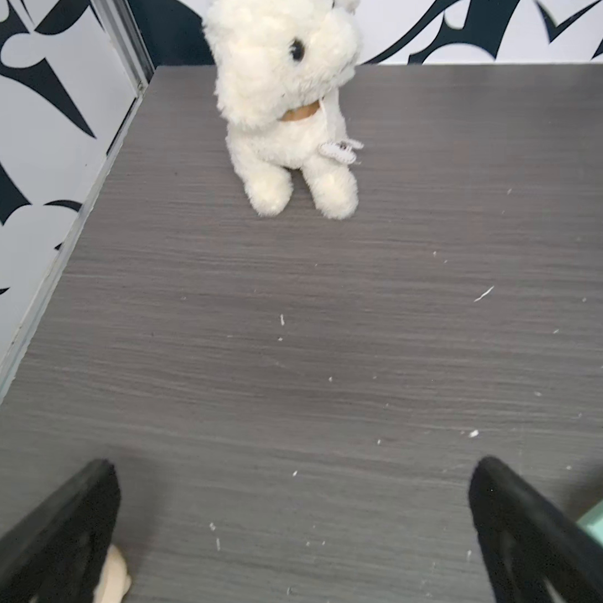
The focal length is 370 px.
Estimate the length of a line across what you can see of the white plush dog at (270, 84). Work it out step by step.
True span ≈ 9.7 cm
Edges: (216, 85), (342, 84)
Span in pixels = √((342 - 216)² + (85 - 84)²) = 126 px
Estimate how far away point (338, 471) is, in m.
0.279
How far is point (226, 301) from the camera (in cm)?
36.1
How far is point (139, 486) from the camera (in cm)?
28.7
